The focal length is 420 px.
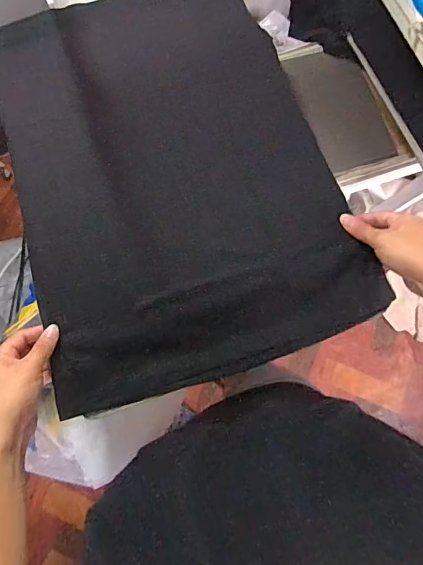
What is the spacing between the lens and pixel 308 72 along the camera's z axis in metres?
0.72

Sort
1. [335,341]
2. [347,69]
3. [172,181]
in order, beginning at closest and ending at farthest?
[172,181]
[347,69]
[335,341]

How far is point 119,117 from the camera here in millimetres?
572

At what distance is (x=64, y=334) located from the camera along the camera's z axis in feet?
1.74

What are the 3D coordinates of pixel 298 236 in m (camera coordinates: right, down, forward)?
(0.119, -0.074, 0.609)

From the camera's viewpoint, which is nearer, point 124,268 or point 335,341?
point 124,268

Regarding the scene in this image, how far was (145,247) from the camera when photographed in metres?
0.57

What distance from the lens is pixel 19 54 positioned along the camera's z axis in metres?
0.57

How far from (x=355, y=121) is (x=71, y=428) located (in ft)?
2.83

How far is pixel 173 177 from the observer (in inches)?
22.92

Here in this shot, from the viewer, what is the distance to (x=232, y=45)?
0.60 meters

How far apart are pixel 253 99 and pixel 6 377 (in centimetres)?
48.5

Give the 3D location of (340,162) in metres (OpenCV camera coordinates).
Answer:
(0.236, -0.233, 0.782)

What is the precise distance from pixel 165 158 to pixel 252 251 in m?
0.18

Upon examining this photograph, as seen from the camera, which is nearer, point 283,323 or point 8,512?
point 8,512

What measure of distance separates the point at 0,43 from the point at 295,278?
0.58 meters

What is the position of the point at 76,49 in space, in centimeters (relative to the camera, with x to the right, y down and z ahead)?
(-20.9, -36.1, 57.3)

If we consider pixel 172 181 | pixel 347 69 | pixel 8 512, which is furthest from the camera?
pixel 347 69

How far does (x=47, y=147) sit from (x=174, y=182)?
0.19 meters

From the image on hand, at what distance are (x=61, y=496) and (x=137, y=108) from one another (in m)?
0.70

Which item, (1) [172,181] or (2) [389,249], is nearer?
(2) [389,249]

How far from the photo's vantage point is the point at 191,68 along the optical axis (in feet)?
1.95

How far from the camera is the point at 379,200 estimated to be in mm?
1361
